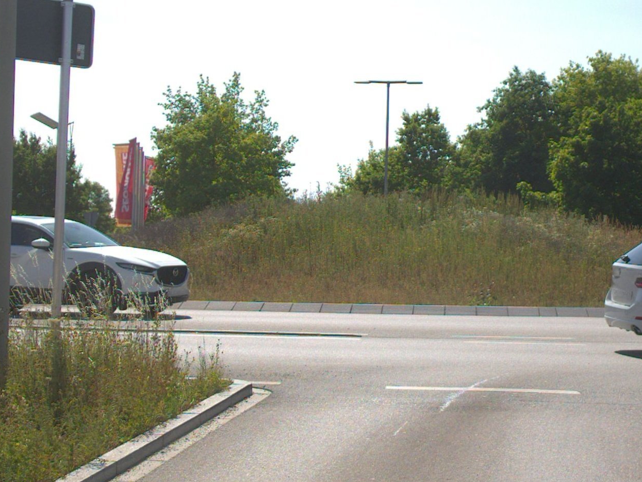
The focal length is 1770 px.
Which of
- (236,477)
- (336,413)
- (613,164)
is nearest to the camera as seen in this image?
(236,477)

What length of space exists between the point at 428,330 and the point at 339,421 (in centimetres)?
1109

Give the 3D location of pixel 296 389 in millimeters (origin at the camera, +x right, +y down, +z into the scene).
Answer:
(-199, 1217, 14577)

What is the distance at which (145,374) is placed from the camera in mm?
11146

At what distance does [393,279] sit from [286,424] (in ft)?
75.9

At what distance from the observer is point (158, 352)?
509 inches

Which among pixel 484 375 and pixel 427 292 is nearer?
pixel 484 375

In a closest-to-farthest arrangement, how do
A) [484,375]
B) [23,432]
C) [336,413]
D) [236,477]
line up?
1. [23,432]
2. [236,477]
3. [336,413]
4. [484,375]

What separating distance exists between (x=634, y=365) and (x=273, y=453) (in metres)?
8.00

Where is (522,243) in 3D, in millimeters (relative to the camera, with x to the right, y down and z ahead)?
(4204, 53, 36843)

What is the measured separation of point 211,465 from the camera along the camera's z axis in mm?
10326

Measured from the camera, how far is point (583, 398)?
14437 mm

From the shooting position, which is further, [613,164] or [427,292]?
[613,164]

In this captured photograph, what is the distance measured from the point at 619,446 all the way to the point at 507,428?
3.63 feet

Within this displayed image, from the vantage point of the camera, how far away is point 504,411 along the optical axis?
1352cm

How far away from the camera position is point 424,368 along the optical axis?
56.2 feet

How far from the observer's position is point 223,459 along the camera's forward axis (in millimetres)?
10510

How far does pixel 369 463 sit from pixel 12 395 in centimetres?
220

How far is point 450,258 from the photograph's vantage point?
119 ft

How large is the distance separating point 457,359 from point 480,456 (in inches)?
299

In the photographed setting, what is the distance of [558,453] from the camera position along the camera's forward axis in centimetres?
1123

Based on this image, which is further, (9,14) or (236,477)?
(9,14)

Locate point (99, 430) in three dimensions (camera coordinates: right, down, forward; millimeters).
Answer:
(-1284, 1091, 10281)
